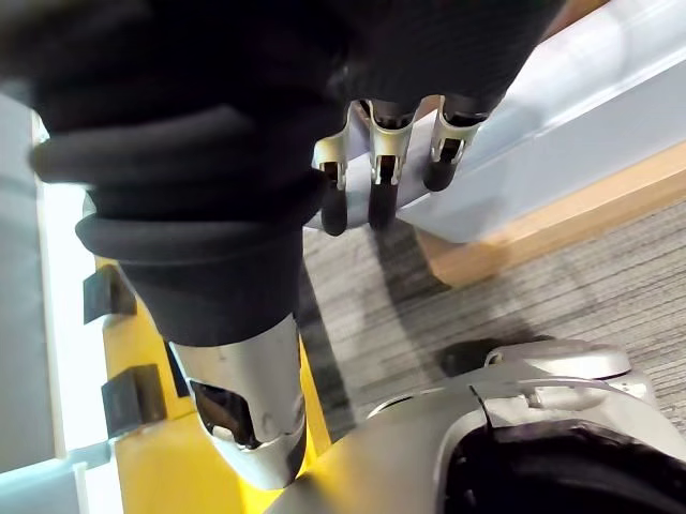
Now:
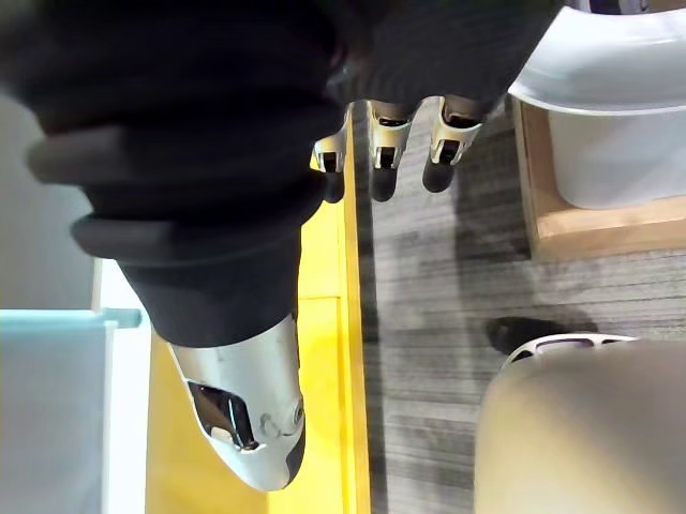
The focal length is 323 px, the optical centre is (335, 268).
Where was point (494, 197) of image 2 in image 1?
[407, 241]
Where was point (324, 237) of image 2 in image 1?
hidden
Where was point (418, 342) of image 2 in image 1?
[384, 392]
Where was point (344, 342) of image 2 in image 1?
hidden
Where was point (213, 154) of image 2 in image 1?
on the gripper
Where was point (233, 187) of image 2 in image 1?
on the gripper
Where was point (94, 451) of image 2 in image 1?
out of view
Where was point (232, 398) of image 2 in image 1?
on the gripper
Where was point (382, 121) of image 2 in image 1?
on the gripper
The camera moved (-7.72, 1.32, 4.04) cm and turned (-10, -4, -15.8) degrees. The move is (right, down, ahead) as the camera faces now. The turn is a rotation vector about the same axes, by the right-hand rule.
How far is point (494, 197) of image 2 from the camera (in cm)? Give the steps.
Match in image 1: (407, 241)
Lens distortion: small
With the camera's turn undone = (407, 241) rotated by (10, 4, 15.8) degrees = (446, 208)
Parallax in x = 446 - 494 = -48 px
Pixels from centre = 446 - 335 = 111 px
Depth = (focal length * move right - pixels from centre * move ahead) / parallax = (323 * (-7.72) - 111 * 4.04) / (-48) = (-2493.56 - 448.44) / (-48) = -2942 / (-48) = 61.3 cm
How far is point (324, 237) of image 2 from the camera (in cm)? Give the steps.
Match in image 1: hidden, so can't triangulate
Estimated depth ≈ 54.6 cm
